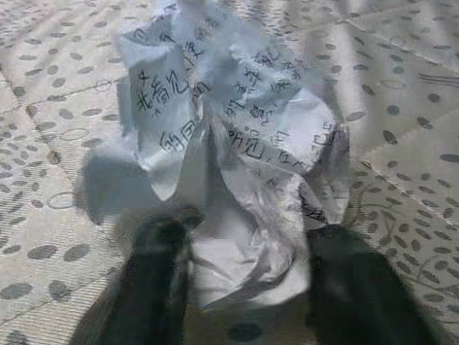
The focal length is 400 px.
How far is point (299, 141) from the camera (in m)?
0.111
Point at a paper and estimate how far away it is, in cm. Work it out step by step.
Pixel: (231, 133)
Edge pixels: (119, 102), (326, 224)
Size in the image = sqrt((326 - 119)**2 + (224 - 102)**2) = 240 px
Physical size ~ 6.1 cm
Depth = focal length * physical size / size in the image = 400 * 6.1 / 240 = 10.2 cm
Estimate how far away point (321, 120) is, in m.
0.112
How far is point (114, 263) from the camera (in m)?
0.114
